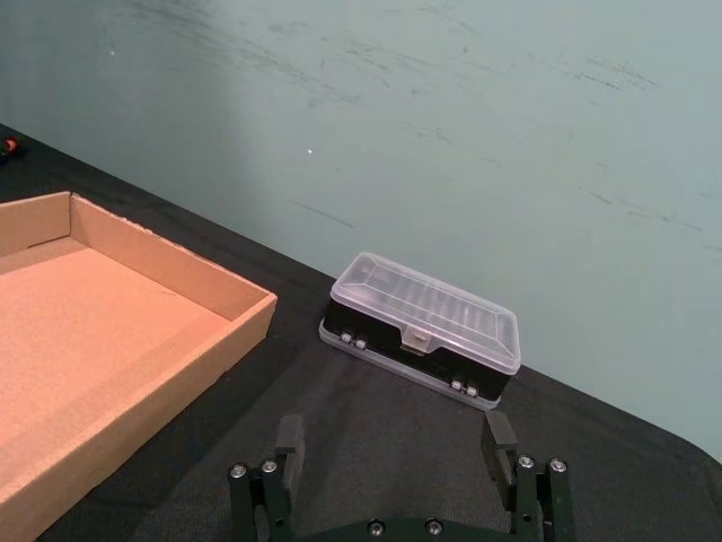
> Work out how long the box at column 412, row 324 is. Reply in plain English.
I'd guess 15 cm.
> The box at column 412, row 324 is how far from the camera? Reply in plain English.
Its depth is about 34 cm.
